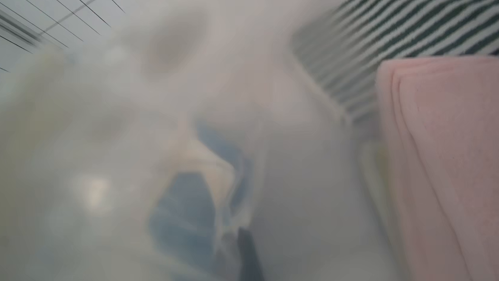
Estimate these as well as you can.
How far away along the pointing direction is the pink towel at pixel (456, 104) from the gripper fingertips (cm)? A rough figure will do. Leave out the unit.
12
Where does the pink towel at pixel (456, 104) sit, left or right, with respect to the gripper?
right
